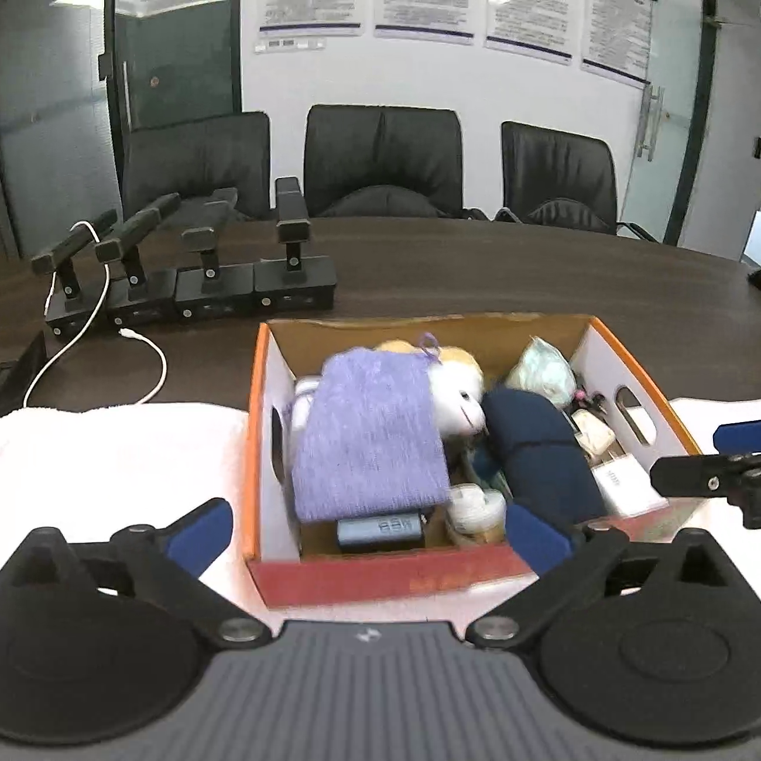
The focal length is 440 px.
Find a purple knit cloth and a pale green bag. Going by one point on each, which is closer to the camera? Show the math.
Purple knit cloth: pixel (367, 433), depth ~ 27.5 cm
Pale green bag: pixel (542, 368), depth ~ 35.4 cm
Depths: 27.5 < 35.4
Closer to the camera: purple knit cloth
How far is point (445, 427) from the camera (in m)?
0.283
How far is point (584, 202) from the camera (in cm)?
135.5
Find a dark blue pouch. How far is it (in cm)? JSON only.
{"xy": [537, 451], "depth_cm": 27.9}
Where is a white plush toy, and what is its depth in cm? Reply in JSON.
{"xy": [458, 392], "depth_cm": 28.8}
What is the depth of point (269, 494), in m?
0.254
